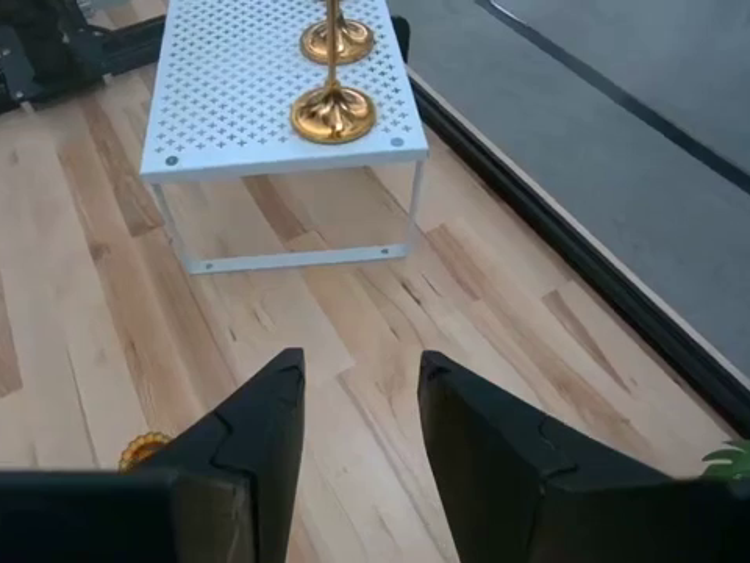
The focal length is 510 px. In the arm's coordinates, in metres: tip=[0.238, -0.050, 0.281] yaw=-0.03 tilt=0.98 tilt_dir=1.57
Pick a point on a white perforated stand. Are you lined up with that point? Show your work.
White perforated stand: at (236, 72)
Going straight down, the gripper lands at: (348, 559)
Offset right in the image ≈ -0.086 m
Offset up in the image ≈ 0.361 m
Image right, in the arm's axes = (cos(yaw), sin(yaw)) = (cos(-0.03), sin(-0.03)) = (1.000, -0.030)
Image up, in the arm's axes = (-sin(yaw), cos(yaw)) = (0.030, 1.000)
Move = offset right * image right + offset up * image up = -0.086 * (1.000, -0.030) + 0.361 * (0.030, 1.000) = (-0.075, 0.364) m
New position = tip + move = (0.238, -0.050) + (-0.075, 0.364) = (0.163, 0.314) m
Distance to move = sqrt((-0.075)^2 + 0.364^2) = 0.372 m
Lined up (within 0.02 m)? 0.372 >= 0.02, so no
